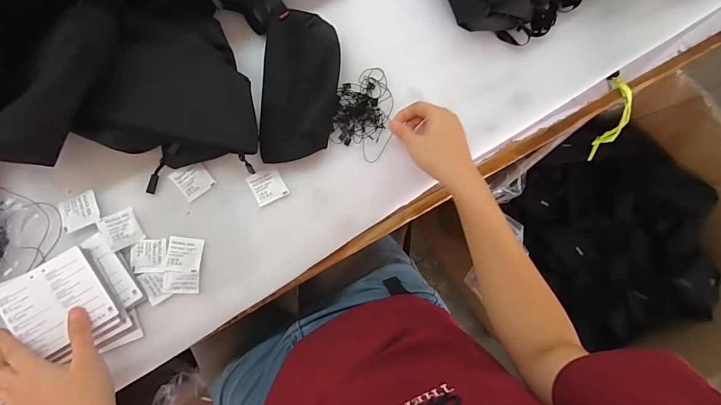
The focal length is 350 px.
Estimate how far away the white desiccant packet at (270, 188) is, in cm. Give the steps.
Edge pixels: (259, 171), (275, 201)
Actual size ≈ 4.2 cm
Size in the image = √((275 - 259)² + (201 - 171)²) = 34 px
Distance from the camera = focal length × actual size / size in the image = 350 × 4.2 / 34 = 43.2 cm
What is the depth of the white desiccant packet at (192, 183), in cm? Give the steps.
Edge pixels: (181, 167), (202, 194)
Actual size ≈ 4.2 cm
Size in the image = √((202 - 181)² + (194 - 167)²) = 34 px
Distance from the camera = focal length × actual size / size in the image = 350 × 4.2 / 34 = 43.2 cm
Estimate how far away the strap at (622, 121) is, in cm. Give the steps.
Edge pixels: (614, 76), (591, 160)
Actual size ≈ 14.2 cm
Size in the image = √((614 - 591)² + (160 - 76)²) = 87 px
Distance from the camera = focal length × actual size / size in the image = 350 × 14.2 / 87 = 57.1 cm
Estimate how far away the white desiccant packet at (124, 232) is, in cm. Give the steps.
Edge pixels: (99, 232), (136, 215)
Actual size ≈ 4.7 cm
Size in the image = √((136 - 99)² + (232 - 215)²) = 41 px
Distance from the camera = focal length × actual size / size in the image = 350 × 4.7 / 41 = 40.1 cm
